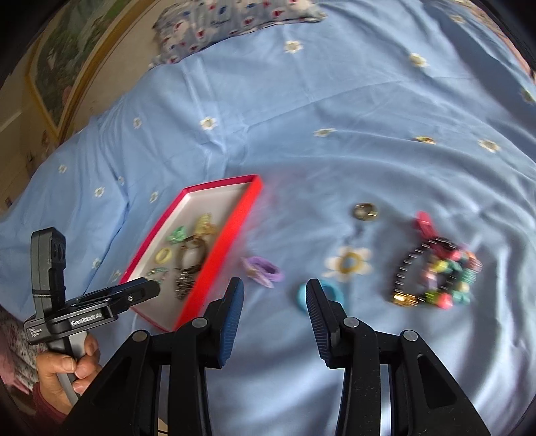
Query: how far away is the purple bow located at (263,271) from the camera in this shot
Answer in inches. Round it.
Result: 8 in
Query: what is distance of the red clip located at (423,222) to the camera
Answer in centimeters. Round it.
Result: 16 cm
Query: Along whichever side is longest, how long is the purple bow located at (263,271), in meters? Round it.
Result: 0.05 m
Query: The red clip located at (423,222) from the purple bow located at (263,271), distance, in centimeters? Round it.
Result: 17 cm
